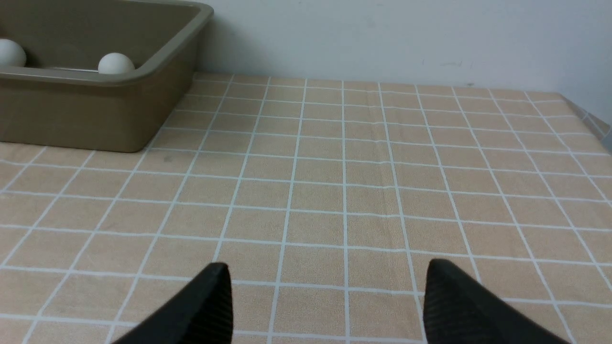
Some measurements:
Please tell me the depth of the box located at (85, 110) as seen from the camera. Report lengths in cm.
The camera is 37.5 centimeters from the box located at (85, 110).
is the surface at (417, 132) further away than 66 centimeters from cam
no
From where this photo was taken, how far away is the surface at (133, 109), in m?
Somewhere near 0.380 meters.
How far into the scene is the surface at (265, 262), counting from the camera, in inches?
12.5 inches or so.
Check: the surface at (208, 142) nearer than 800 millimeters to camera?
yes
